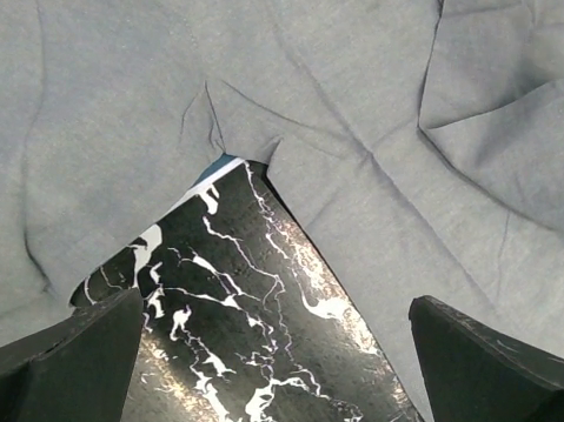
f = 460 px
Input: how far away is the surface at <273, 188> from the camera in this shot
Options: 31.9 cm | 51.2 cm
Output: 31.9 cm
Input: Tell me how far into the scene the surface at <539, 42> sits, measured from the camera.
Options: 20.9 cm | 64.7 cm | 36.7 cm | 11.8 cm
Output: 36.7 cm
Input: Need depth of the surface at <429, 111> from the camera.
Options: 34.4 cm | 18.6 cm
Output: 34.4 cm
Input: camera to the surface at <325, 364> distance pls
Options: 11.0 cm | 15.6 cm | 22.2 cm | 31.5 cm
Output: 31.5 cm
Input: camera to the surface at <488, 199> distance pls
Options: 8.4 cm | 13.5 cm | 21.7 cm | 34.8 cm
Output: 34.8 cm
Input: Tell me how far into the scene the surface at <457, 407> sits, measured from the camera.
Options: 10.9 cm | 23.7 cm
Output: 10.9 cm
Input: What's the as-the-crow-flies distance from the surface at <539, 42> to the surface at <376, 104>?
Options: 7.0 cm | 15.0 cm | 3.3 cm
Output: 15.0 cm
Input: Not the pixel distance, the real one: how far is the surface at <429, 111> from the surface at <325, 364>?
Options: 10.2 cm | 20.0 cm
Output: 20.0 cm
